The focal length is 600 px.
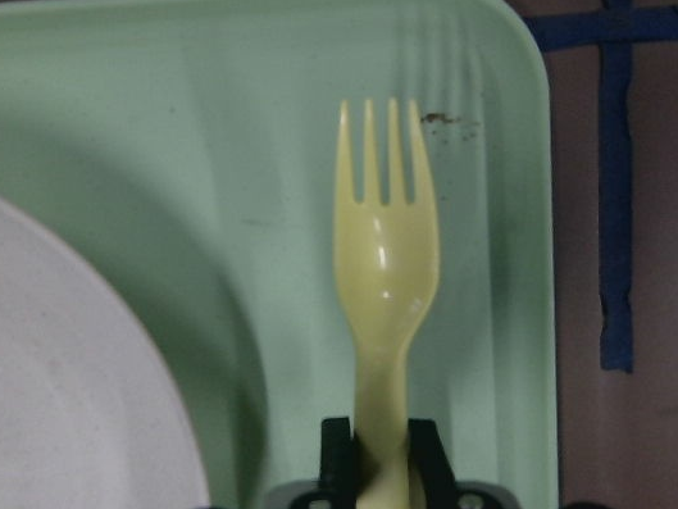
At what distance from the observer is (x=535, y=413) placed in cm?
18.6

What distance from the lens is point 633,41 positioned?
0.569ft

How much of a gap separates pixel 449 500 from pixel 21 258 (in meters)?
0.129

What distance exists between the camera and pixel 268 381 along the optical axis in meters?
0.182

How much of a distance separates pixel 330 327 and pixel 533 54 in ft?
0.317

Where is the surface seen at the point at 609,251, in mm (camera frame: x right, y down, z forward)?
(83, -1, 183)

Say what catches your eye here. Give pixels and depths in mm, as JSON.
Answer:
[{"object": "fork", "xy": [386, 268], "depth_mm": 150}]

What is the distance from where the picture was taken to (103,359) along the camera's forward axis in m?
0.174

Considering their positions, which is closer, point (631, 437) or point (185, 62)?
point (185, 62)

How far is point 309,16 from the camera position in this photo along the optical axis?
0.166 m

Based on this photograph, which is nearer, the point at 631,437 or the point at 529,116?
the point at 529,116

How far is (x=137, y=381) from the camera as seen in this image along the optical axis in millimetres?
176

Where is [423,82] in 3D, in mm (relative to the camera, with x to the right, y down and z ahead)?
(24, -49, 171)

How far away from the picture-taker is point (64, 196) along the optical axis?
17.0cm

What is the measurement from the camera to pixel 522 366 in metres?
0.184

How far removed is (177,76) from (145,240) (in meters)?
0.048

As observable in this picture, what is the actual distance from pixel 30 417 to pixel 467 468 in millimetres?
135
